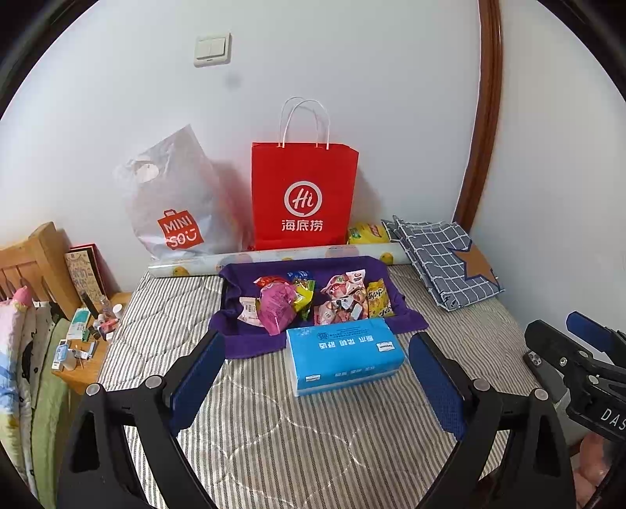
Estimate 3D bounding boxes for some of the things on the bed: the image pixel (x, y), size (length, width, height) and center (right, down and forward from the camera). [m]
- blue tissue box: [322, 358]; [0.155, 0.083, 0.061]; [0.041, 0.151, 0.322] m

